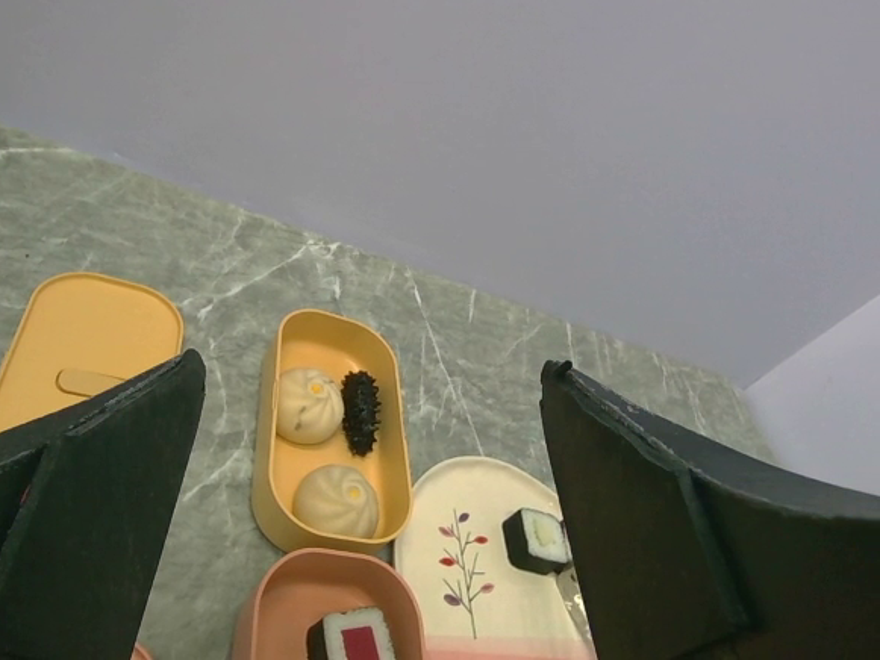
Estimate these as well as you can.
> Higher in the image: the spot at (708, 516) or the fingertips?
the fingertips
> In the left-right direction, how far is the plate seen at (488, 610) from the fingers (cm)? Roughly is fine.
7 centimeters to the right
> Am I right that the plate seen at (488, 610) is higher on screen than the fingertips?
no
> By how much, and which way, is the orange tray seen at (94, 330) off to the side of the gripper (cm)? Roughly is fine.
21 centimeters to the left
